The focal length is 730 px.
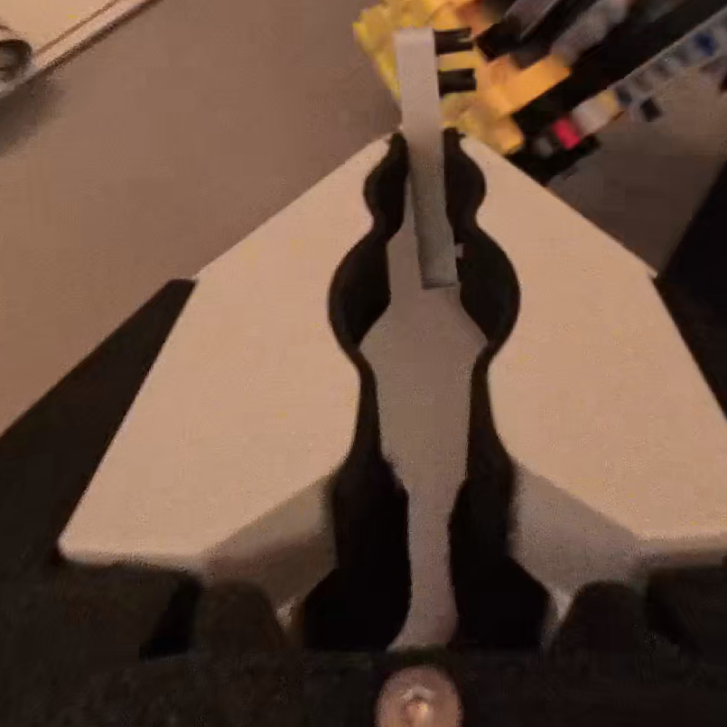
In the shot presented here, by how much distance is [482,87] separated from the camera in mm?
173

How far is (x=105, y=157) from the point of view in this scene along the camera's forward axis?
30.2 cm

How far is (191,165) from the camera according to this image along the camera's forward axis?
31.1 cm

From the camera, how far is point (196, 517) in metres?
0.073

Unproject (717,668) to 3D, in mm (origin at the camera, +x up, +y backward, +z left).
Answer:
(-21, -56, -26)

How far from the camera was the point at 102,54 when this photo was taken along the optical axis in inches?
12.22

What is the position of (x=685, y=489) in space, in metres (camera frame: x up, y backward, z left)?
(-0.011, -0.071, -0.031)

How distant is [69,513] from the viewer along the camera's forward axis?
7.4cm

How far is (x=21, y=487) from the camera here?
0.076m

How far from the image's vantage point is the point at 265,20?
0.337m

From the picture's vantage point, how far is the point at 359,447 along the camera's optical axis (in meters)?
0.077
